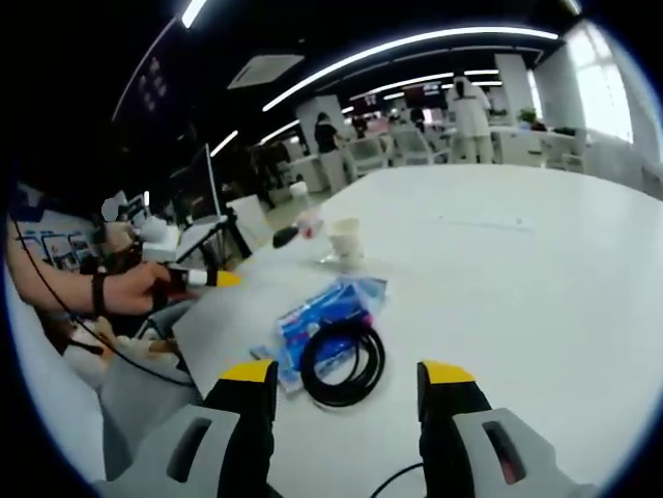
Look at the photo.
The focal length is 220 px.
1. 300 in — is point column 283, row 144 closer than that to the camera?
Yes.
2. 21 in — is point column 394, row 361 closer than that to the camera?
Yes.
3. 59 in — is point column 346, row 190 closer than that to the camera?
Yes.
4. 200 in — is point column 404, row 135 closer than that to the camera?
Yes.
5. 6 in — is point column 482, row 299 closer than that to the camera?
No.
